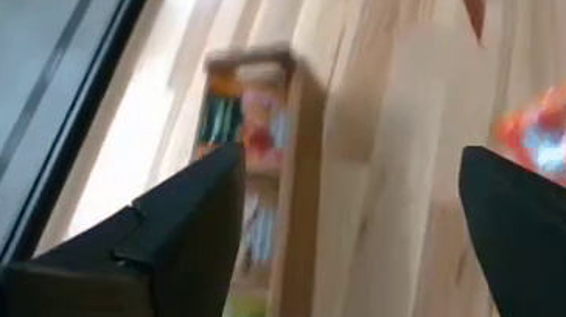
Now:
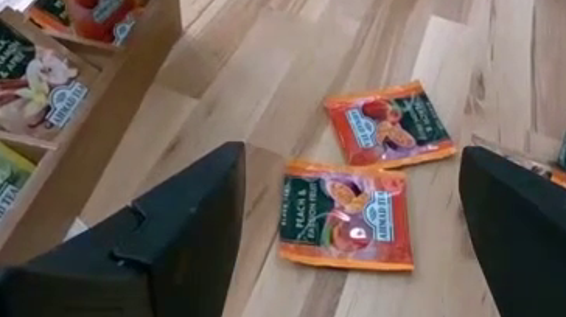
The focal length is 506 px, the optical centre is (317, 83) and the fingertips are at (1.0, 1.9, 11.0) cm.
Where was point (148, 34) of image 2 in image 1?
[300, 119]
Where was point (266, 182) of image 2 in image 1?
[463, 245]
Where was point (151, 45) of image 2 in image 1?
[306, 124]
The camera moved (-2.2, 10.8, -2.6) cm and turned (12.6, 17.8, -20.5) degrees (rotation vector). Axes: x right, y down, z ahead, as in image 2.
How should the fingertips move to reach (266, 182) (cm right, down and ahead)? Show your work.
In image 1: (463, 245)
Lens distortion: small
Without the rotation = (463, 245) rotated by (-12.6, -17.8, 20.5) degrees = (220, 389)
Shift in y = 389 - 182 = 207 px
Pixels from centre = 389 - 83 = 306 px
Depth = (focal length · move down - pixels from centre · move ahead) / shift = (506 · 10.8 - 306 · (-2.6)) / 207 = (5464.8 - (-795.6)) / 207 = 6260.4 / 207 = 30.2 cm
Right of the camera = (x - centre x) · depth / focal length = (266 - 317) · 30.2 / 506 = -3.0 cm
Down from the camera = (y - centre y) · depth / focal length = (182 - 83) · 30.2 / 506 = 5.9 cm
Offset = (right, down, depth) - fingertips = (-3.0, 5.9, 30.2) - (1.0, 1.9, 11.0) = (-4.0, 4.0, 19.2) cm
If I closed now, would that point be between the fingertips? no
